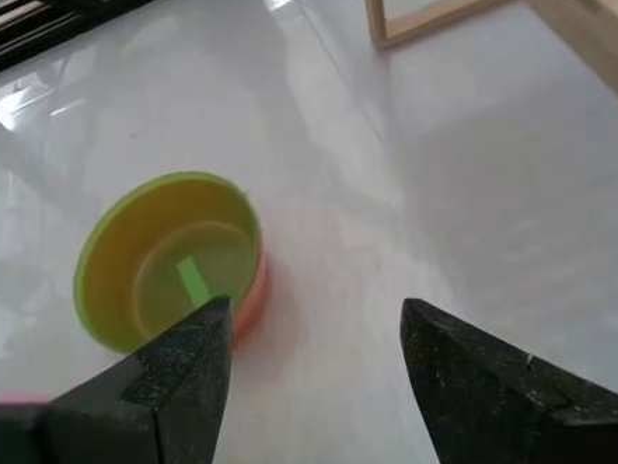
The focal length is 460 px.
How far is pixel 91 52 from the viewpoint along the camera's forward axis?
495 mm

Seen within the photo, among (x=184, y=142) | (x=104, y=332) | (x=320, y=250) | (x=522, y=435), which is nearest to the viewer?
(x=522, y=435)

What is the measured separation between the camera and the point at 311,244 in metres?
0.30

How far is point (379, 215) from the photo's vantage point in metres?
0.30

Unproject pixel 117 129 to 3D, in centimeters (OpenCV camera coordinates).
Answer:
(-18.1, -9.6, 41.5)

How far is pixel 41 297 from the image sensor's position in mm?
334

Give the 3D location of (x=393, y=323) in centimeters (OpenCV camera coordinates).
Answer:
(4.8, 5.2, 26.3)

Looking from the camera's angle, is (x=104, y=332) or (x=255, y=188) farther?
(x=255, y=188)

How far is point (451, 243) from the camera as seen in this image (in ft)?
0.92

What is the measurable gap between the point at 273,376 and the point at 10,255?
0.26 meters

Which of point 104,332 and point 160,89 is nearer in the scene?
point 104,332

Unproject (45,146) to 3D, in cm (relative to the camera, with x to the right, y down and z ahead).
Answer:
(-25.9, -8.4, 42.9)

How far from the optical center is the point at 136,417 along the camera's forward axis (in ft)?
0.17

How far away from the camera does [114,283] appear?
0.917 feet

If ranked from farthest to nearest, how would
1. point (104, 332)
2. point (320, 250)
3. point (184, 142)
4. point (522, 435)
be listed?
point (184, 142), point (320, 250), point (104, 332), point (522, 435)

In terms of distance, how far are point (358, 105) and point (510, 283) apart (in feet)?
0.58

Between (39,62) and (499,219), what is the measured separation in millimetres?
526

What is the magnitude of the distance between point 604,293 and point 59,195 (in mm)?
408

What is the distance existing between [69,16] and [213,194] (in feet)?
1.30

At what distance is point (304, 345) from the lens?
26.8cm

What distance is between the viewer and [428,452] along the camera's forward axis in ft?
0.74

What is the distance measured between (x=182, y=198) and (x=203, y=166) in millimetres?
77

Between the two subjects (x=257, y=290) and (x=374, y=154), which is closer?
(x=257, y=290)
